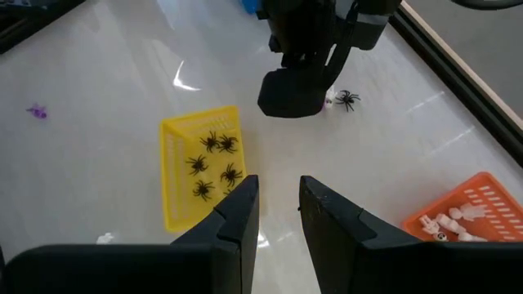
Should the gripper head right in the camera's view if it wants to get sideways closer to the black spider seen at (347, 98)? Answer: yes
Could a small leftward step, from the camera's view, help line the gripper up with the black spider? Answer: no
